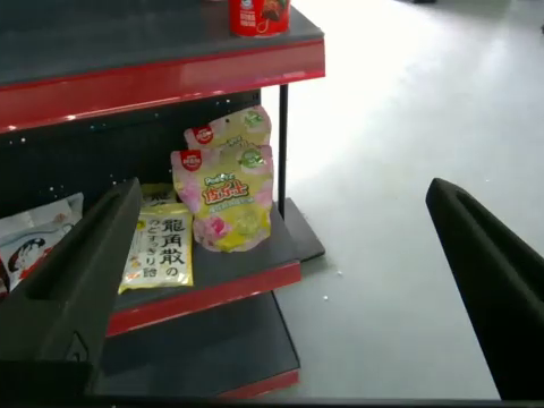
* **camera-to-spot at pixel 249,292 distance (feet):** 2
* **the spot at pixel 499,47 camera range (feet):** 8
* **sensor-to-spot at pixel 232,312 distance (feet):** 4
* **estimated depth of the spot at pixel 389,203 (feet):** 5
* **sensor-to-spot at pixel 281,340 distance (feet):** 3
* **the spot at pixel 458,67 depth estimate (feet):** 7
